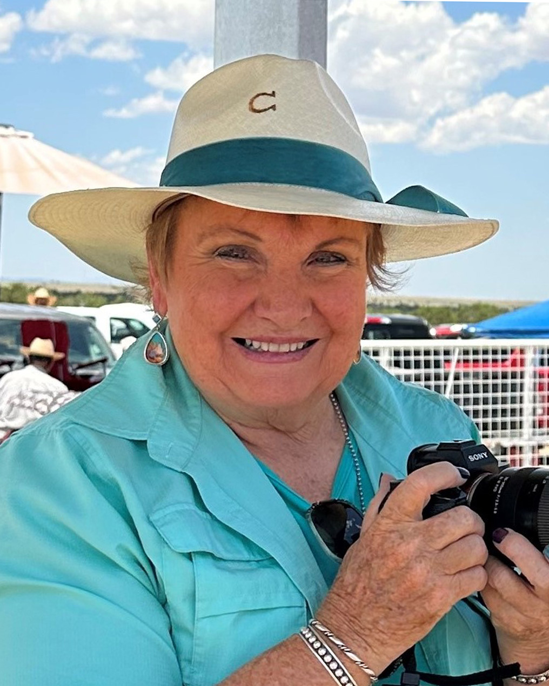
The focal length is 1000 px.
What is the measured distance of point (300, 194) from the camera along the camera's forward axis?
61.4 inches

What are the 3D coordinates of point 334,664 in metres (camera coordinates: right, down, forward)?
(0.08, 0.44, 1.36)

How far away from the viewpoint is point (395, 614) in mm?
1374

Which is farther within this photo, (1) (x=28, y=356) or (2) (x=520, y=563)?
(1) (x=28, y=356)

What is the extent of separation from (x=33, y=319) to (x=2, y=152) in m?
1.71

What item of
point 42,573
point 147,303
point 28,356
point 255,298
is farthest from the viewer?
point 28,356

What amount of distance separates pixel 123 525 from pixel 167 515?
0.22 ft

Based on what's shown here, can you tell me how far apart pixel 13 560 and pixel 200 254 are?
56 centimetres

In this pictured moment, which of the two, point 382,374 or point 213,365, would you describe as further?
point 382,374

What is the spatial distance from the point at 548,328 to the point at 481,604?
19.4 feet

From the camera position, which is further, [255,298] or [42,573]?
[255,298]

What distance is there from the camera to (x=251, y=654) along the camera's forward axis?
1.43m

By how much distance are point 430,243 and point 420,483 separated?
2.56 feet

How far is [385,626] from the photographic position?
1.38 meters

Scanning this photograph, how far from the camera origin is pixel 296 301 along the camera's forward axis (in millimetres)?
1621

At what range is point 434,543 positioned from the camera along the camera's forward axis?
135cm

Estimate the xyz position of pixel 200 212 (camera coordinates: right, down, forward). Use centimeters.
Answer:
(-12, -21, 162)

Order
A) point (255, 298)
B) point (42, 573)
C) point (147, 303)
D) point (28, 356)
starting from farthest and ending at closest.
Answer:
1. point (28, 356)
2. point (147, 303)
3. point (255, 298)
4. point (42, 573)

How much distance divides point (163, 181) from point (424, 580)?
2.58 ft

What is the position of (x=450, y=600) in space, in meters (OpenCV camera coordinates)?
(0.24, 0.35, 1.37)

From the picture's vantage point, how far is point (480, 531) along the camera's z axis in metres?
1.39

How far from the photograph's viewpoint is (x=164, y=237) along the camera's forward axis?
171 cm

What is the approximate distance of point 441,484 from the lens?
138cm
